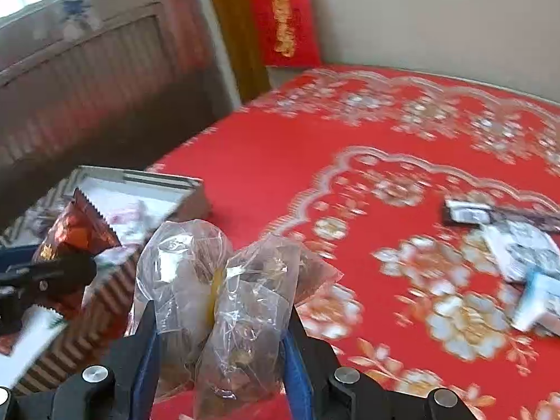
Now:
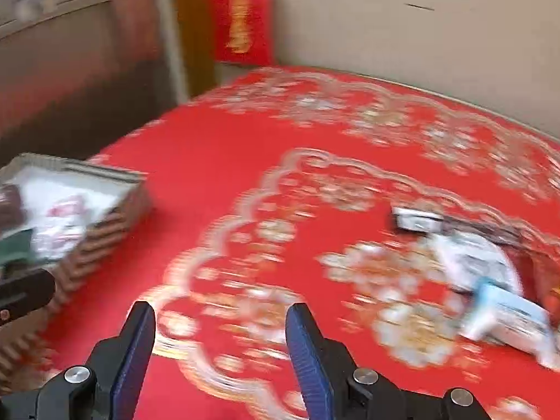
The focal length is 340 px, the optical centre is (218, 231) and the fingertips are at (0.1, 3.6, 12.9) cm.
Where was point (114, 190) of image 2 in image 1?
[171, 197]
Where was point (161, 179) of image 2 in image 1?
[217, 185]
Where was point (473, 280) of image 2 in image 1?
[524, 270]
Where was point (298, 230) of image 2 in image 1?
[352, 228]
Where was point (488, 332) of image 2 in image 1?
[539, 323]
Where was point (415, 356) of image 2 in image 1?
[466, 349]
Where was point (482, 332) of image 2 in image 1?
[533, 323]
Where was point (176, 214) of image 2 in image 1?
[233, 218]
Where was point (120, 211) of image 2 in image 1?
[178, 216]
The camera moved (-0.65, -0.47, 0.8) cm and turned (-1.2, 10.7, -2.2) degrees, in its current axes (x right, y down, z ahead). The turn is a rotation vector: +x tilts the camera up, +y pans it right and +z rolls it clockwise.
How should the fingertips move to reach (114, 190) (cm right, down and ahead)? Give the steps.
In image 1: (171, 197)
Lens distortion: small
With the camera's turn undone = (171, 197) rotated by (1.2, -10.7, 2.2) degrees = (105, 185)
Disparity in x = 105 − 114 = -9 px, too small to triangulate
Depth by eye ≈ 33.4 cm
Right of the camera ≈ -10.6 cm
Down from the camera ≈ -4.2 cm
Offset = (right, down, depth) − fingertips = (-10.6, -4.2, 33.4) − (0.1, 3.6, 12.9) = (-10.7, -7.8, 20.5) cm
Between the fingers? no
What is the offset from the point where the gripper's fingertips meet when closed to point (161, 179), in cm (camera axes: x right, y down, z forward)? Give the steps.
In image 1: (217, 185)
Lens distortion: small
With the camera's turn undone = (217, 185) rotated by (1.2, -10.7, 2.2) degrees = (155, 176)
Disparity in x = 155 − 161 = -6 px, too small to triangulate
Depth by eye ≈ 36.0 cm
Right of the camera = (x − centre x) × depth / focal length = (161 − 218) × 36.0 / 340 = -6.0 cm
Down from the camera = (y − centre y) × depth / focal length = (179 − 231) × 36.0 / 340 = -5.5 cm
Offset = (right, down, depth) − fingertips = (-6.0, -5.5, 36.0) − (0.1, 3.6, 12.9) = (-6.1, -9.1, 23.1) cm
Between the fingers? no
